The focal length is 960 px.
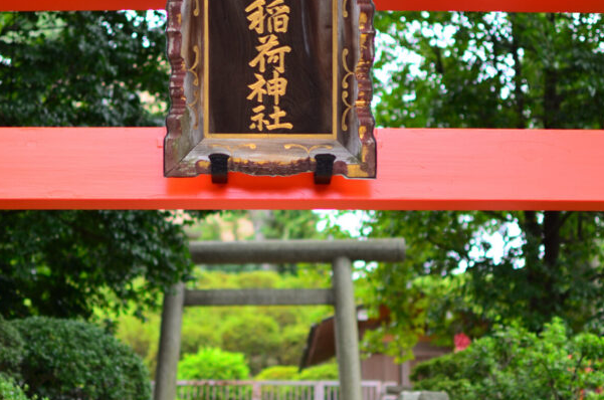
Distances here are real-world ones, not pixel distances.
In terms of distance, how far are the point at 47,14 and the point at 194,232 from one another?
2166cm

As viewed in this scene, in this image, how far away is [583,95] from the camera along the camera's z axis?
1083 centimetres

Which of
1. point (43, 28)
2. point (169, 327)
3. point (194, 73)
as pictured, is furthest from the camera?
point (169, 327)

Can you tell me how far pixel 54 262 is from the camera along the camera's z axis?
10619mm

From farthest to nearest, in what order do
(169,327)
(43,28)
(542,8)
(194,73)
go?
1. (169,327)
2. (43,28)
3. (542,8)
4. (194,73)

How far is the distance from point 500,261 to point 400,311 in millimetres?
3067

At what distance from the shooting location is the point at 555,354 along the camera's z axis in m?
8.48

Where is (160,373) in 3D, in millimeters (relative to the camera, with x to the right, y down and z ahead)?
(-1839, 2249, 12366)

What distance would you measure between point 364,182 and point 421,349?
13530 mm

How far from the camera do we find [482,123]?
451 inches

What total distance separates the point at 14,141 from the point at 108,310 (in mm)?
9756

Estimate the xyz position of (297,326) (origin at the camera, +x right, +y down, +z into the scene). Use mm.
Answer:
(-106, 3191, 24259)

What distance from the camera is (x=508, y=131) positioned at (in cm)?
464

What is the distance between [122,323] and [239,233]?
32.5 feet

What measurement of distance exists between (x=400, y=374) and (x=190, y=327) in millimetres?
8064

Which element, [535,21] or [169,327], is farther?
[169,327]

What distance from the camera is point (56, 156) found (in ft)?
14.6

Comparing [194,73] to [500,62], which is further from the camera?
[500,62]

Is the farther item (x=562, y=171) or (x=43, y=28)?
(x=43, y=28)

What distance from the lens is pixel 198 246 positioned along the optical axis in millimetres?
12625

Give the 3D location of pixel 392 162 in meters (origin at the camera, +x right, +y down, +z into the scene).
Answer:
(0.43, -0.18, 4.54)

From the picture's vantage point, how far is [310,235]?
25842 mm

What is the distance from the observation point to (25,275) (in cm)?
968
